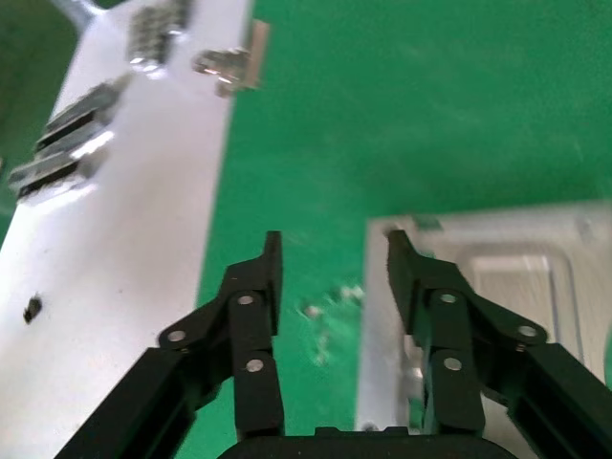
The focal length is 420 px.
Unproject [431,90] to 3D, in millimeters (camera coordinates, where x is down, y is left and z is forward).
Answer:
(-90, -81, 269)

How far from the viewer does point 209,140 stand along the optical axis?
0.353 metres

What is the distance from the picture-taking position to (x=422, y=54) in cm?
28.3

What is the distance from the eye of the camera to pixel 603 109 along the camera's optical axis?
8.66 inches

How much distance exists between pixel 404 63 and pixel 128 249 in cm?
25.7

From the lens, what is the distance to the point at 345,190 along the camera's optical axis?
266mm

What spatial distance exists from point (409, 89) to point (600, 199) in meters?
0.131

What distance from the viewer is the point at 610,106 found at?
22.0cm

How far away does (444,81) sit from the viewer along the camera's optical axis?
10.53 inches

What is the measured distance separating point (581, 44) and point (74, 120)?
44.7 cm

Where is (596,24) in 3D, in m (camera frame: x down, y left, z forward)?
(-0.120, -0.170, 0.242)

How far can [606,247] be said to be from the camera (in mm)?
191

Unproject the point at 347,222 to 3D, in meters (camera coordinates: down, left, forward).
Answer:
(-0.004, -0.026, 0.257)

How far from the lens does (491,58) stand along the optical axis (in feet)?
0.854

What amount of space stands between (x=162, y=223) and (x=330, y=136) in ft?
0.506

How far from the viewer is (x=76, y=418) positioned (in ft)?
0.966
